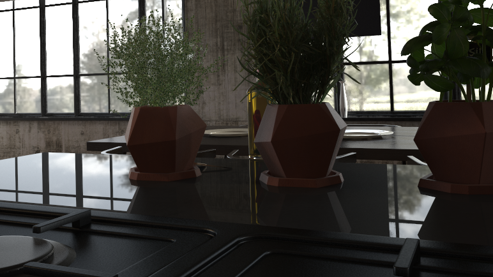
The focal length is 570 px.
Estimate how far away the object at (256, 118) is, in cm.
115.4
